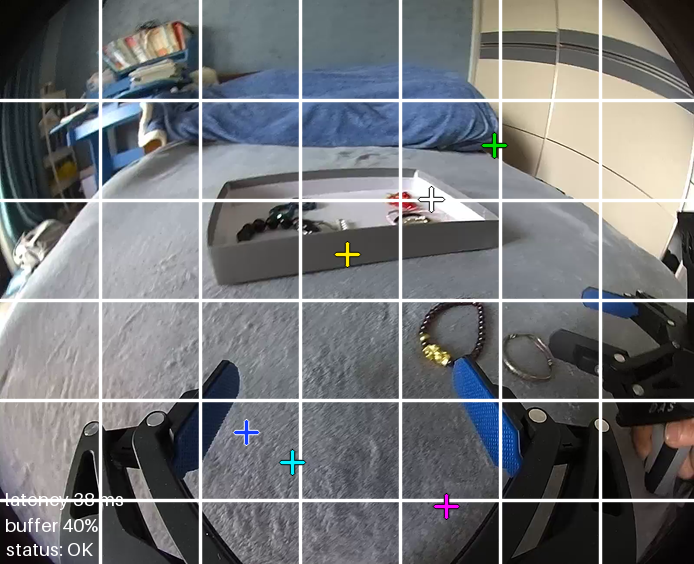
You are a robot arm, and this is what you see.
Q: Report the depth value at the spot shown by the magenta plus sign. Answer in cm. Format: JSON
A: {"estimate_cm": 9}
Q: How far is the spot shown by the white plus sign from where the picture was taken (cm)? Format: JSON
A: {"estimate_cm": 37}
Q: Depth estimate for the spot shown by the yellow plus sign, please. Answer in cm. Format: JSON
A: {"estimate_cm": 22}
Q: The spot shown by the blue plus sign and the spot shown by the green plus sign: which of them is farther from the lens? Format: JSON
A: {"estimate": "spot shown by the green plus sign"}
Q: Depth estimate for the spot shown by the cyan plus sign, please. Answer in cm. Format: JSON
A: {"estimate_cm": 10}
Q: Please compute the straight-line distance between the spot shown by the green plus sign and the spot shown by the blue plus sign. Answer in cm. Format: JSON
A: {"estimate_cm": 197}
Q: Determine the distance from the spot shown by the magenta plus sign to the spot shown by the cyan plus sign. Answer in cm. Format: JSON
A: {"estimate_cm": 8}
